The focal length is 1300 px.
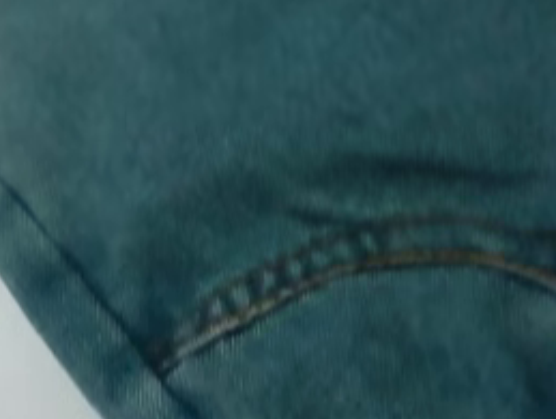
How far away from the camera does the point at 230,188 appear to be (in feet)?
0.876

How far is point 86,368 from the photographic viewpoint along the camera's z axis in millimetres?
269

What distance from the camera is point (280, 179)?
26.4cm

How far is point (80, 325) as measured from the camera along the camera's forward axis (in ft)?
0.898

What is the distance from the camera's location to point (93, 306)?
0.901 feet

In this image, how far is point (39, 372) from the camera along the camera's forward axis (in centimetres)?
28.0

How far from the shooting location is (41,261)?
28.4 centimetres
